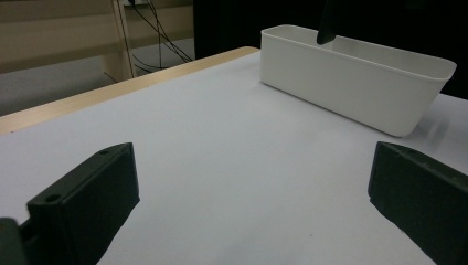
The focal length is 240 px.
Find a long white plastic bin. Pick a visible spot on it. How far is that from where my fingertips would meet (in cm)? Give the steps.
Where the fingertips would meet: pixel (255, 146), depth ≈ 11.2 cm
Long white plastic bin: pixel (378, 83), depth ≈ 31.7 cm
Forward = object depth − fingertip depth = 31.7 − 11.2 = 20.5 cm
Right of the fingertips ≈ 18.3 cm
Down from the fingertips ≈ -7.2 cm
Distance = √(forward² + right² + down²) = √(20.5² + 18.3² + (-7.2)²) = 28.4 cm
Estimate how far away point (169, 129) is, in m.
0.329
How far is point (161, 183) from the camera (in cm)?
25.0
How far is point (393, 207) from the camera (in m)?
0.085
